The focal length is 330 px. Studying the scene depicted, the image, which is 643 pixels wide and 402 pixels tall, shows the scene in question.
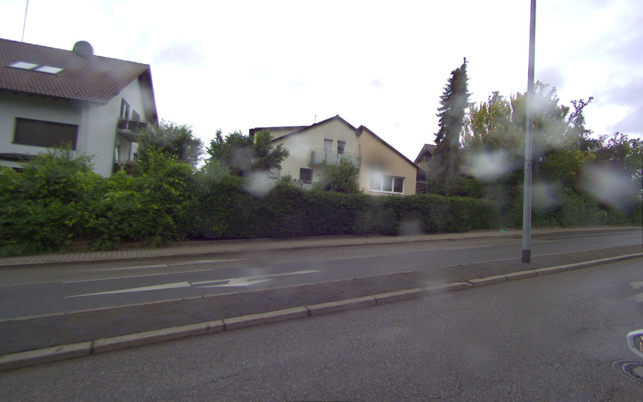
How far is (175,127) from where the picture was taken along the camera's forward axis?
52.7 ft

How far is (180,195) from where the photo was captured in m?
12.9

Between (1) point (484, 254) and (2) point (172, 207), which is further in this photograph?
(2) point (172, 207)

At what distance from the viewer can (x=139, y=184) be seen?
13.3 meters

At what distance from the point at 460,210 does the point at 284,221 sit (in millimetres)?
12699

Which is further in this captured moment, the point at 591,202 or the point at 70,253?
the point at 591,202

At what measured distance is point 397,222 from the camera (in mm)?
18753

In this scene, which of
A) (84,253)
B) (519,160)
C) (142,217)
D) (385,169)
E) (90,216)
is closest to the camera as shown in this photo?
(519,160)

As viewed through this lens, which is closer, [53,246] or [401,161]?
[53,246]

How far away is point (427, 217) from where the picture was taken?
65.0 feet

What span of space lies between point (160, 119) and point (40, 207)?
678 cm

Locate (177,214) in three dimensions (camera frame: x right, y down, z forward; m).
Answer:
(-5.69, 0.43, 12.78)

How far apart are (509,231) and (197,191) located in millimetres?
19184

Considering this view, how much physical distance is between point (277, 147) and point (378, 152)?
9469mm

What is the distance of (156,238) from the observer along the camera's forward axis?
12.4m

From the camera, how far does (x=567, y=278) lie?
7123 mm

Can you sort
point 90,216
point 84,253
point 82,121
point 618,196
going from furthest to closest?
point 618,196, point 82,121, point 90,216, point 84,253

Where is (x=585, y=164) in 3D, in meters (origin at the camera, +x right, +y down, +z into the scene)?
(25.29, -3.64, 31.83)

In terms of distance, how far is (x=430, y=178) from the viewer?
106ft

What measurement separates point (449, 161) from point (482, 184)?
6.55 m

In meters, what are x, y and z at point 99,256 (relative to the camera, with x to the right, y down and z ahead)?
(-6.76, 1.54, 9.95)

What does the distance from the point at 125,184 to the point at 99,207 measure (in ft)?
5.64

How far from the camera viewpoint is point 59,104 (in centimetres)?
1812
